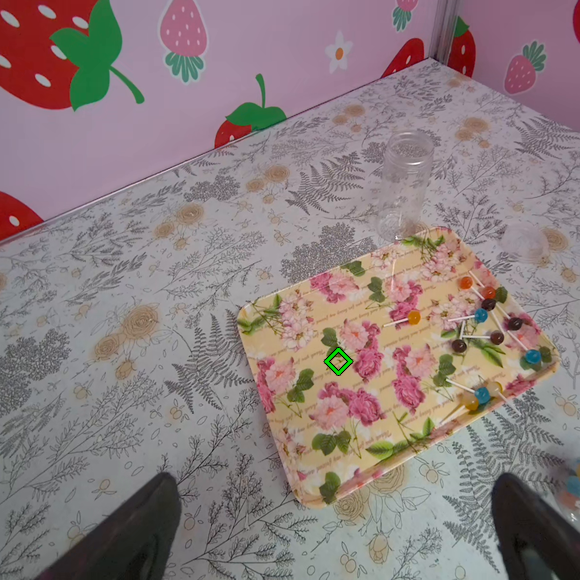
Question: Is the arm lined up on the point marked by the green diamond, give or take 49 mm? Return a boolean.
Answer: false

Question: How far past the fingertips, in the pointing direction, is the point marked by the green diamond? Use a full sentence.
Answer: The approach depth from the fingertips to the point marked by the green diamond is about 216 mm.

